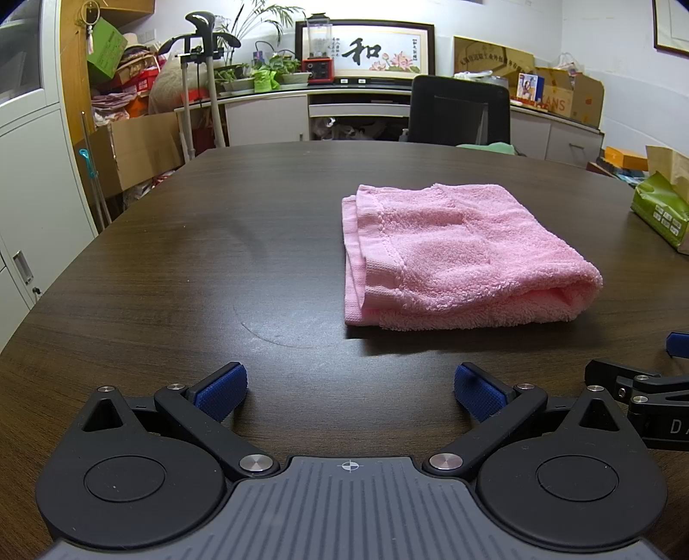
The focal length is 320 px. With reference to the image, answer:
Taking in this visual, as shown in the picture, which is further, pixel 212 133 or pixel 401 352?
pixel 212 133

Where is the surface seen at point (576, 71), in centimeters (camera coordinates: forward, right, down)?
(120.7, 134.3, -129.9)

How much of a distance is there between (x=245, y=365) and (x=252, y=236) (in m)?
0.149

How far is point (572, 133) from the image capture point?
132.1cm

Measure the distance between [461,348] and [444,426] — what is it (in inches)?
2.12

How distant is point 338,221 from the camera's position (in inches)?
11.97

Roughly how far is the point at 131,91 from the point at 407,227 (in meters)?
2.157

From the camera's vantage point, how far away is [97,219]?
1.013 metres

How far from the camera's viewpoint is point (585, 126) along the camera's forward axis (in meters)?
1.280

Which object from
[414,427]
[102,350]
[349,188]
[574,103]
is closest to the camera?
[414,427]

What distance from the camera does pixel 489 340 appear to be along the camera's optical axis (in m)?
0.182

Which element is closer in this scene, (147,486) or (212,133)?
(147,486)

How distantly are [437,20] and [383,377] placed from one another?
2.256 m

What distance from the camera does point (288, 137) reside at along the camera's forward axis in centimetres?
143.9

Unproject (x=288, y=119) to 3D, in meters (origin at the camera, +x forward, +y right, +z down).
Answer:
(1.385, -0.302, -0.825)

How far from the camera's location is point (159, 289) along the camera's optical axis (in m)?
0.222

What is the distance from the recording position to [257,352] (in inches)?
6.96

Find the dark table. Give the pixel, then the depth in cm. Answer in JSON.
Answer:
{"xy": [181, 241], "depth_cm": 28.1}
